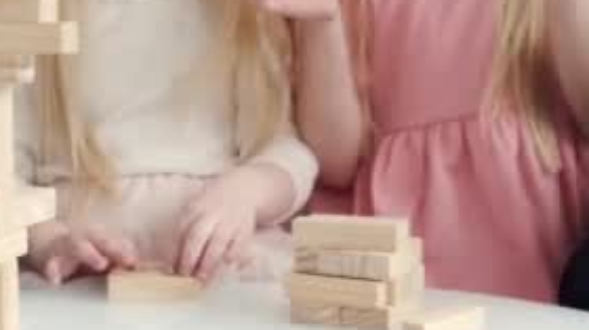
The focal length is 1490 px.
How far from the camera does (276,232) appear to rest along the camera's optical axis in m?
1.42

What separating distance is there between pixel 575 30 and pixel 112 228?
463mm

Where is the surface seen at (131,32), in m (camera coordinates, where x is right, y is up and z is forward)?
(-0.16, 0.13, 1.45)

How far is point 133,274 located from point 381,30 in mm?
447

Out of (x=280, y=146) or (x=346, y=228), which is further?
(x=280, y=146)

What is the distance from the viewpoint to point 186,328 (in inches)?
40.8

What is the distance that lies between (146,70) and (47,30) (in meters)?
0.62

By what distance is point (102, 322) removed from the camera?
3.47 feet

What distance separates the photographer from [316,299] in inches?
40.8

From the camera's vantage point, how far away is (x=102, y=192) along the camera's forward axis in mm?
1406

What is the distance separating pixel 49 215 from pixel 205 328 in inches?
6.5

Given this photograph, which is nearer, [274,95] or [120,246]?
[120,246]

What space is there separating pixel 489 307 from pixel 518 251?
0.33m

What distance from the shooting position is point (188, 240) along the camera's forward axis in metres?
1.20

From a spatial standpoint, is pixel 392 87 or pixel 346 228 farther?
pixel 392 87

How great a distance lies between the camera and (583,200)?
4.76 feet

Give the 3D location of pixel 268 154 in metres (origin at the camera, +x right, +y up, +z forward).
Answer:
(-0.02, 0.01, 1.41)

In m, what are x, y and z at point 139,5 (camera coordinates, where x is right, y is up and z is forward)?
(-0.15, 0.16, 1.45)

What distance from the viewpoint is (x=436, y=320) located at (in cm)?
99

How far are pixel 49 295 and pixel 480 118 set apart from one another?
0.48 metres

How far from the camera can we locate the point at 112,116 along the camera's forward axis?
145 centimetres
